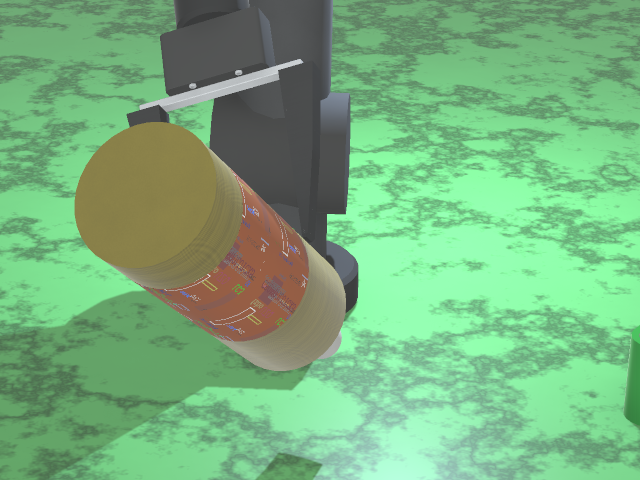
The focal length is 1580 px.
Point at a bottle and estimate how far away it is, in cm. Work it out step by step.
Location: (209, 246)
Opposite edges: (167, 303), (263, 201)
Span in the image = sqrt((263 - 167)^2 + (303 - 201)^2) = 140 px
Real span: about 8.5 cm
Distance from the camera = focal length * real span / span in the image = 1580 * 8.5 / 140 = 95.9 cm
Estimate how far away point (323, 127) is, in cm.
128.3
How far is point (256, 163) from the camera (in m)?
1.284
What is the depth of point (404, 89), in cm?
194.8
